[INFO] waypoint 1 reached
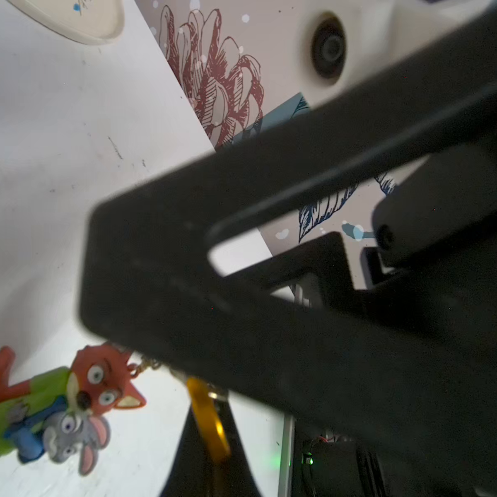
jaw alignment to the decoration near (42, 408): left: 0.063 m; down: 0.010 m
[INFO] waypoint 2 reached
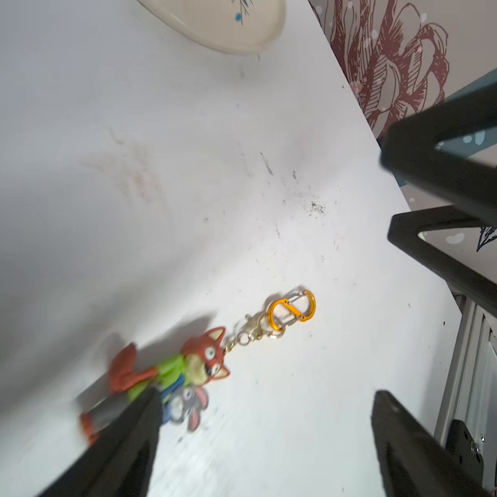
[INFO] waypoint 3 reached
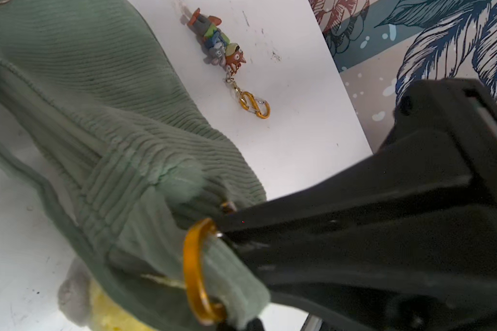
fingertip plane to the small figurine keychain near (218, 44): 0.316 m
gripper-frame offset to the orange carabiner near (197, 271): left: 0.012 m; up: 0.023 m; back: 0.001 m
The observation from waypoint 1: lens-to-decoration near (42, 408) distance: 0.104 m
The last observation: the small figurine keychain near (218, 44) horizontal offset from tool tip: left: 0.027 m
